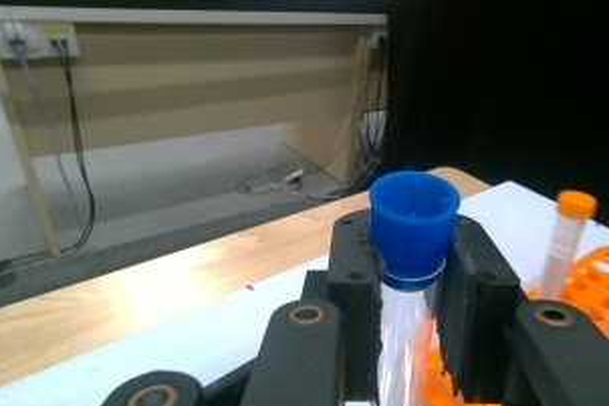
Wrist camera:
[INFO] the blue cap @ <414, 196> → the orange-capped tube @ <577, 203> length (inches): 8.6
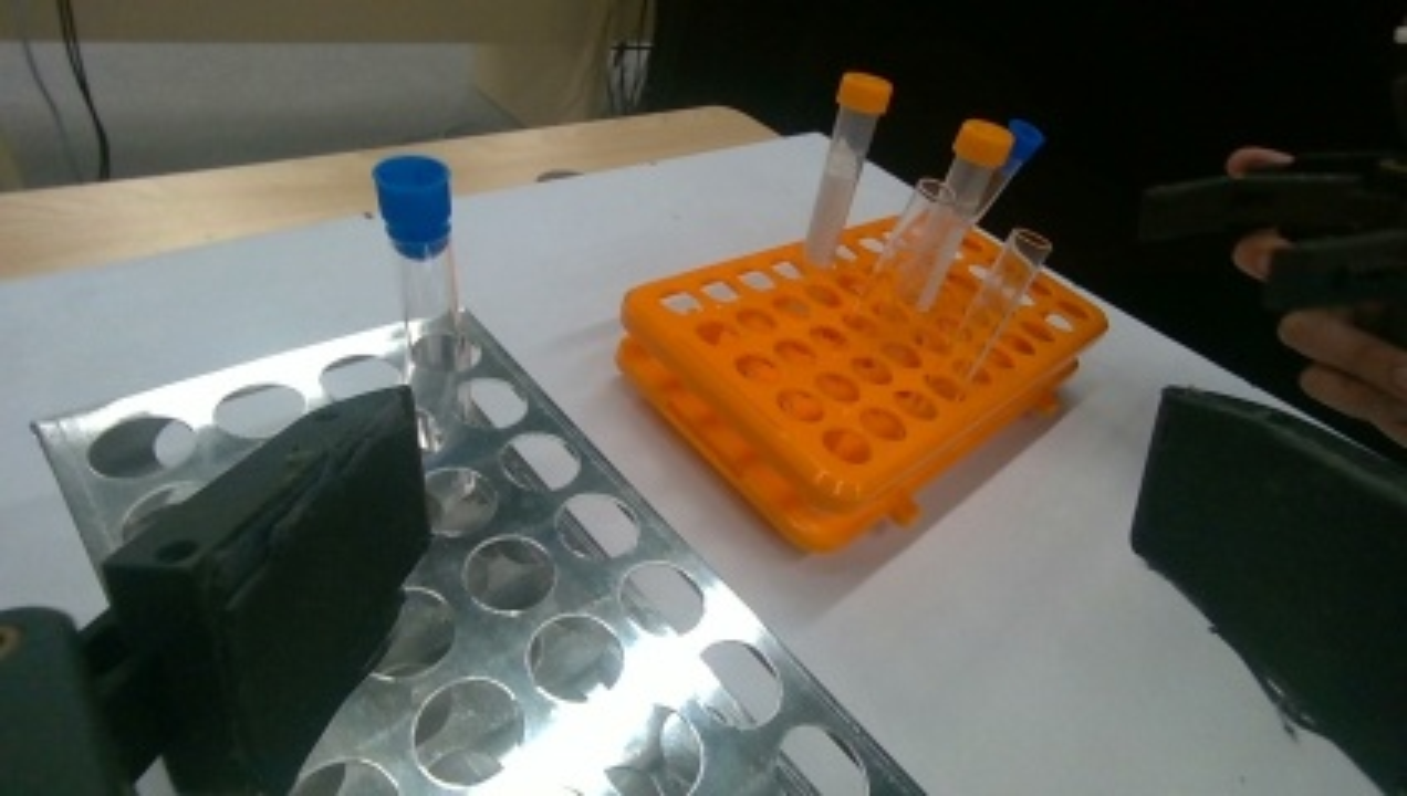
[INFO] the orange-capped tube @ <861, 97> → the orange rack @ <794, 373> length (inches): 4.7
